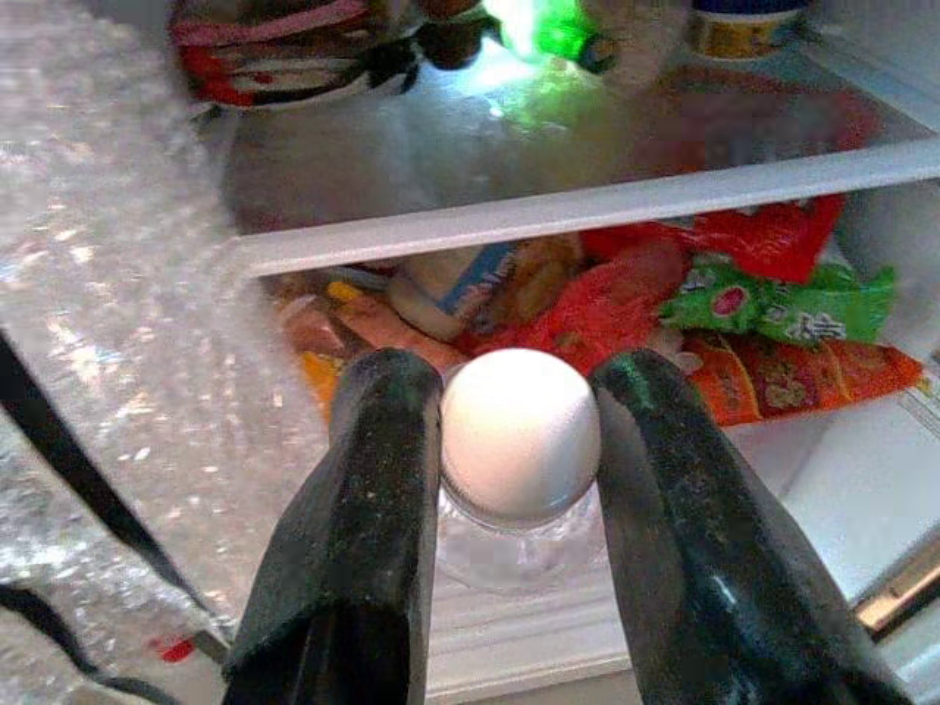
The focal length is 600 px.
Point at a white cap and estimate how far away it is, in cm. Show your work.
Position in the image: (520, 426)
Edge pixels: (518, 350), (523, 523)
Span in the image = √((523 - 518)² + (523 - 350)²) = 173 px
True span ≈ 2.7 cm
Distance = focal length × true span / span in the image = 600 × 2.7 / 173 = 9.4 cm
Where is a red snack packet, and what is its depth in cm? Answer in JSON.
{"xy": [755, 378], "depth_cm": 49.7}
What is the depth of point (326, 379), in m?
0.471
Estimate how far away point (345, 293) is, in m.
0.540
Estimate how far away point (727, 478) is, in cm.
6.6
